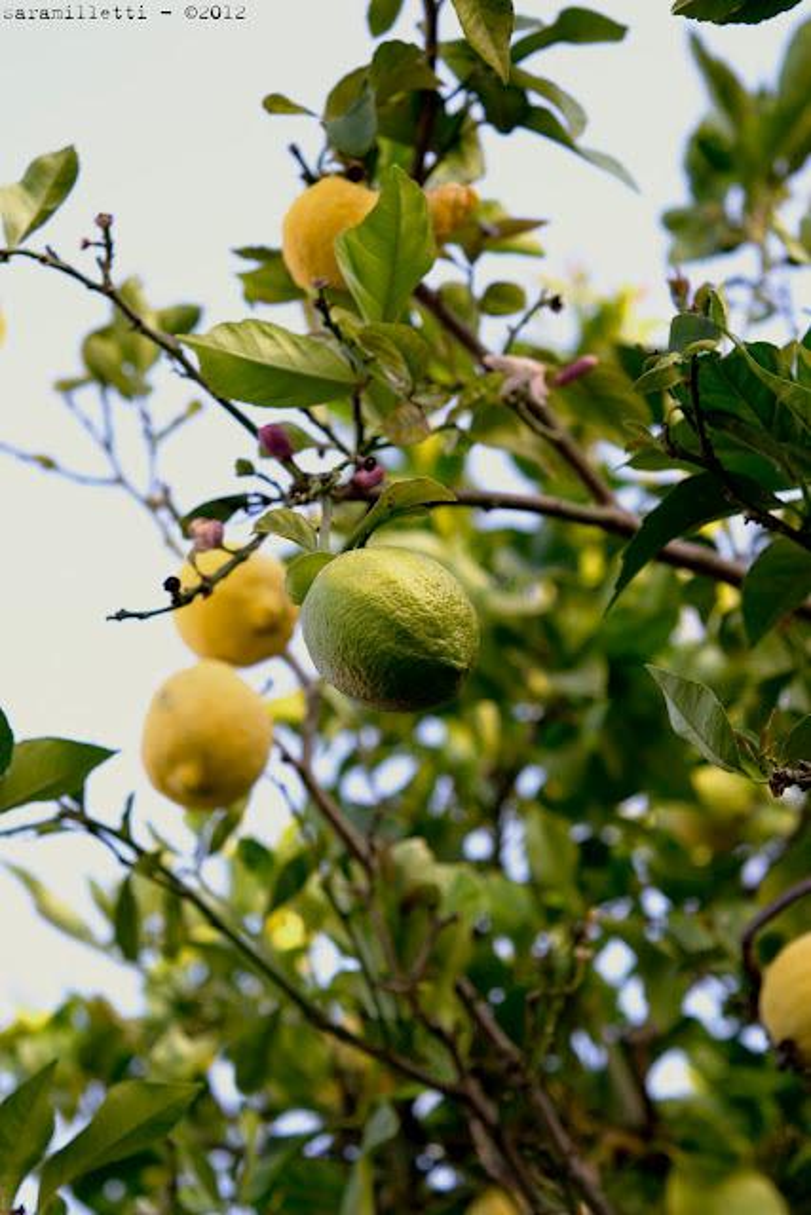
Operator: What's the minimum gripper opening that fits around the ripening lemon at (390, 629)?
Robot: 0.059 metres.
Operator: How much jaw opening does the green leaf at (272, 365) require?
Robot: 0.034 metres.
